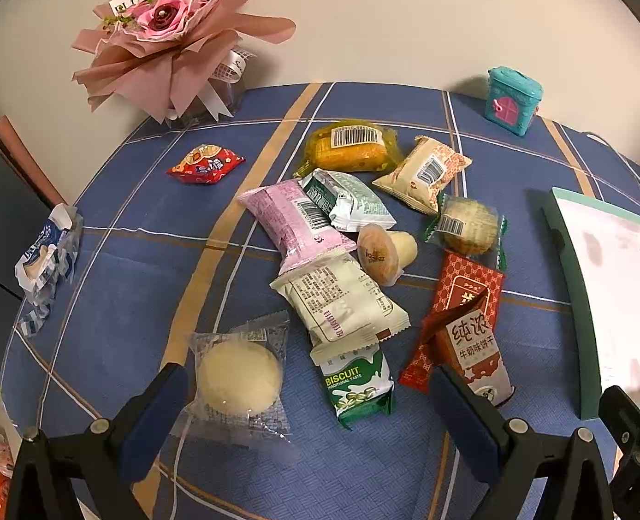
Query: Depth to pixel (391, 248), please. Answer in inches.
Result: 7.7
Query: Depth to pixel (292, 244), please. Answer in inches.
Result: 8.5
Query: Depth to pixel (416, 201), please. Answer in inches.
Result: 9.7
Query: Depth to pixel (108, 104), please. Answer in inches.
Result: 17.1
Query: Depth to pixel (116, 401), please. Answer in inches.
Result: 7.4
